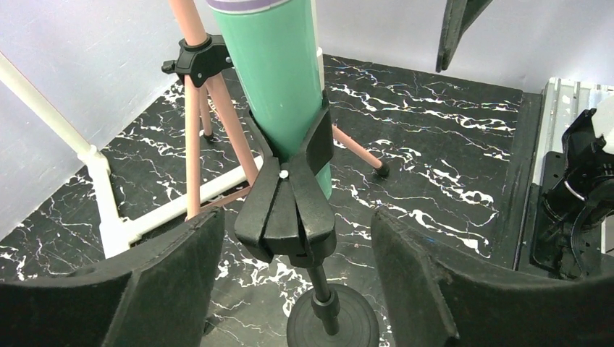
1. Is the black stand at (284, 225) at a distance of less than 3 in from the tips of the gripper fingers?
Yes
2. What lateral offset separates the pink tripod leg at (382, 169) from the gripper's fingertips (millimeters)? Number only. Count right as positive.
129
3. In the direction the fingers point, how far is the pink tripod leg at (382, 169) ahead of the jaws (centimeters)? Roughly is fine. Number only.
24
